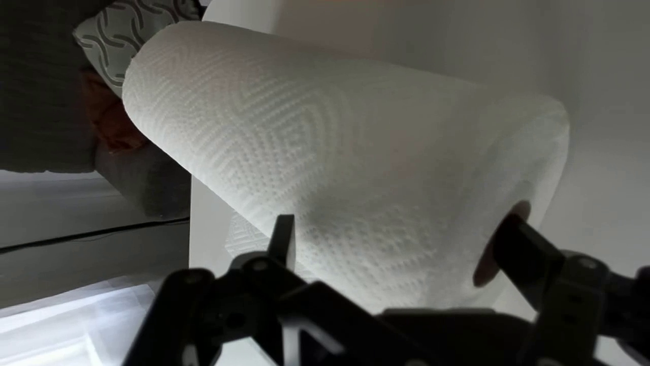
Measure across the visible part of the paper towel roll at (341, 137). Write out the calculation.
True size ≈ 10.5 cm
Endpoints: (311, 273), (359, 59)
Size in pixels = √((359 - 311)² + (273 - 59)²) = 219 px
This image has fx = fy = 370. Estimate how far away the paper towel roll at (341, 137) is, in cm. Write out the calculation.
Distance = focal length · true size / size in pixels = 370 · 10.5 / 219 = 17.7 cm
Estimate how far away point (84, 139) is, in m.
1.410
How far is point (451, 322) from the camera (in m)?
0.093
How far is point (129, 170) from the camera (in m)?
1.157
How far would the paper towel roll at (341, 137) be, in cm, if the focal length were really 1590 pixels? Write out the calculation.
Distance = focal length · true size / size in pixels = 1590 · 10.5 / 219 = 76.2 cm
